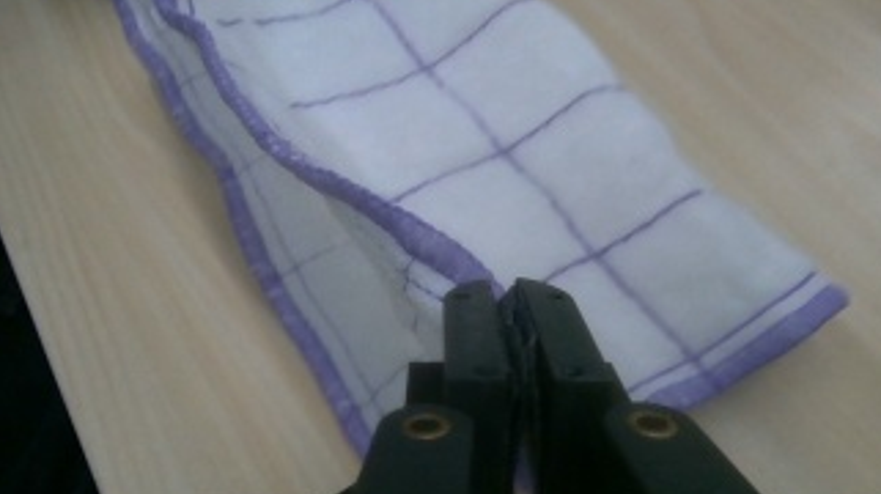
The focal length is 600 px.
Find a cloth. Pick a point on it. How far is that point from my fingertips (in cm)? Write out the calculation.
Where the fingertips would meet: pixel (493, 323), depth: about 11.2 cm
Cloth: pixel (429, 141), depth: about 19.6 cm
Ahead = object depth - fingertip depth = 19.6 - 11.2 = 8.4 cm
Right of the fingertips: about -1.4 cm
Down from the fingertips: about -5.5 cm
Distance = sqrt(ahead^2 + right^2 + down^2) = sqrt(8.4^2 + (-1.4)^2 + (-5.5)^2) = 10.1 cm
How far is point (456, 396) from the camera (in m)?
0.075
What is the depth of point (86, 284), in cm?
17.3
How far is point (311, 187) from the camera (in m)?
0.181
